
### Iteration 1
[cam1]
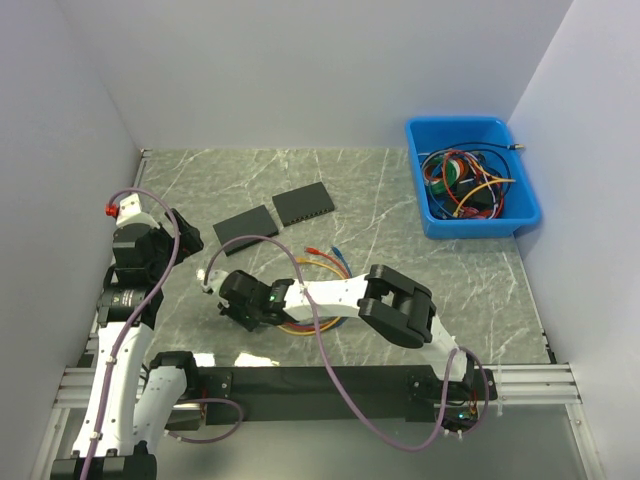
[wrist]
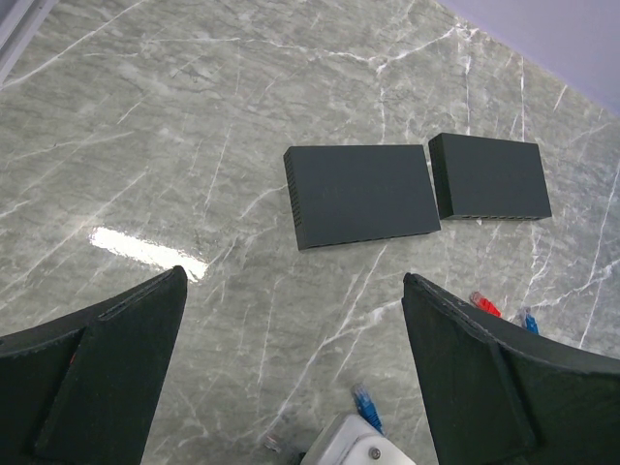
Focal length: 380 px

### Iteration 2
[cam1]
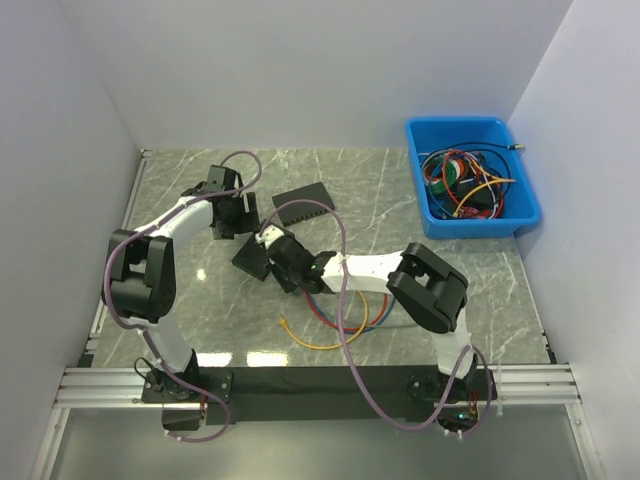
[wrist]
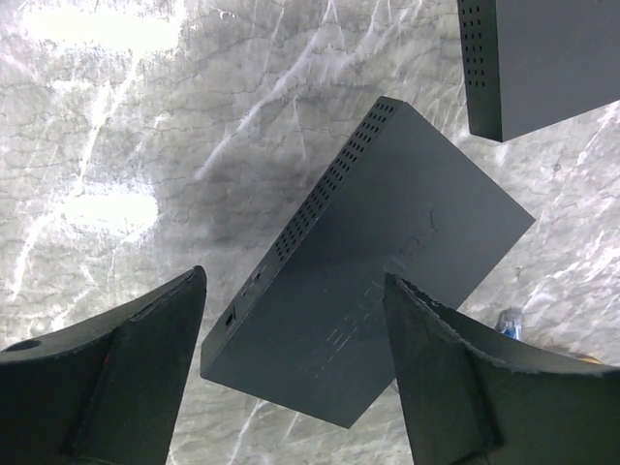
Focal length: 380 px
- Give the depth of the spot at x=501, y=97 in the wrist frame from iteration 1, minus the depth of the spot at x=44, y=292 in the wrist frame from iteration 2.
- 350 mm
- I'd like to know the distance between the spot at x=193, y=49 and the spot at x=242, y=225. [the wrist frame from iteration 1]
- roughly 187 mm
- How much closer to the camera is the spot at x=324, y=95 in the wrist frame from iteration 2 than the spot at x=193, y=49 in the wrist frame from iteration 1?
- 214 mm
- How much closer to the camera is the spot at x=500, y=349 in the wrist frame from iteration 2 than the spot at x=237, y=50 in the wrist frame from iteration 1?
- 322 mm
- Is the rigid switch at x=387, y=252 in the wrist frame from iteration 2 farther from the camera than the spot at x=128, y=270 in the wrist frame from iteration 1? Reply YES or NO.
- NO
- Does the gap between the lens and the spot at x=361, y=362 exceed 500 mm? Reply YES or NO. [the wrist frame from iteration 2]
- NO
